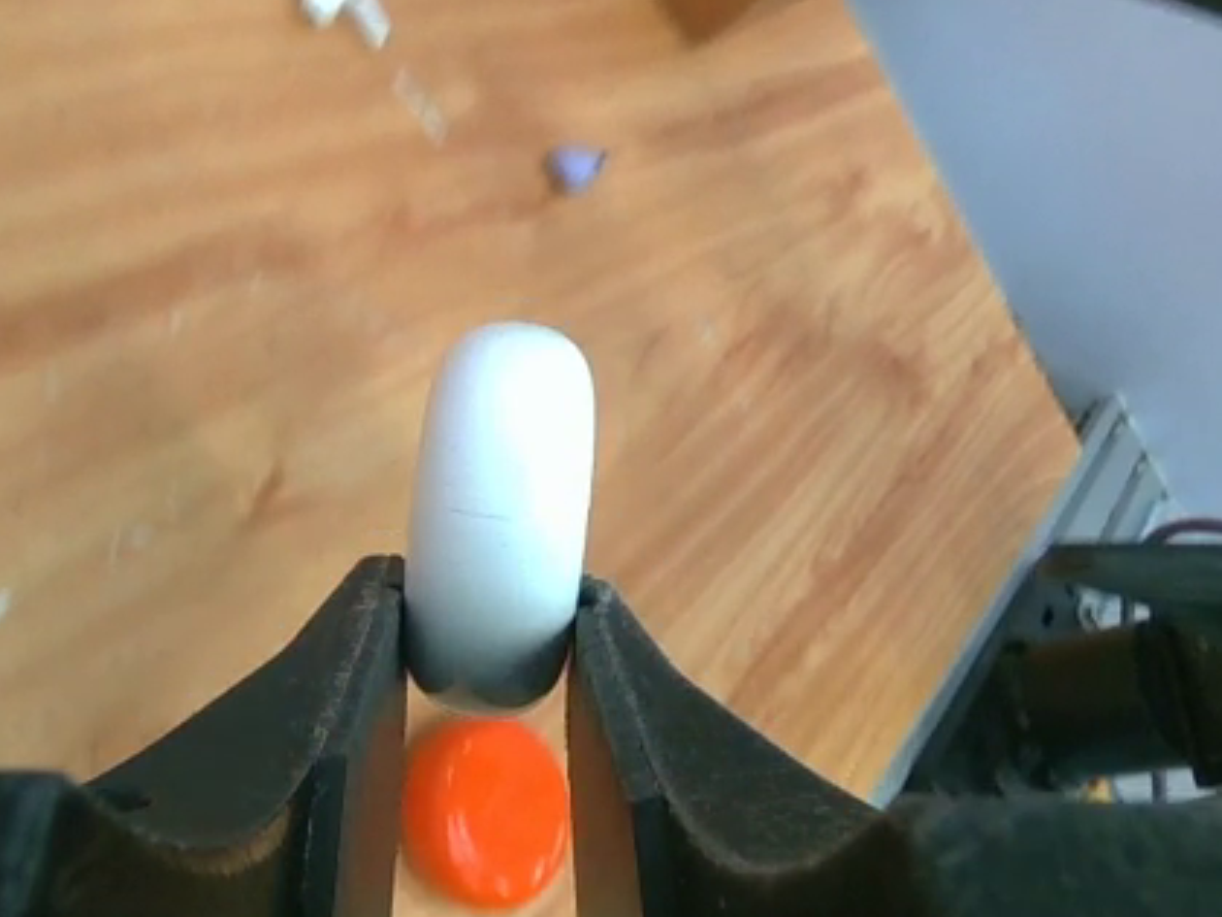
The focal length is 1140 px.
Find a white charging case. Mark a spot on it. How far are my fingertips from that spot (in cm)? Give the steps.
Where the fingertips would meet: at (483, 594), depth ≈ 14.9 cm
White charging case: at (501, 507), depth ≈ 12.2 cm
Forward = object depth − fingertip depth = 12.2 − 14.9 = -2.7 cm
Right of the fingertips ≈ 0.2 cm
Down from the fingertips ≈ -1.3 cm
Total distance = √(forward² + right² + down²) = √((-2.7)² + 0.2² + (-1.3)²) = 3.0 cm
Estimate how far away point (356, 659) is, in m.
0.11
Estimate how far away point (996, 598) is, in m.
0.54
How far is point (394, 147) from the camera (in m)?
0.37
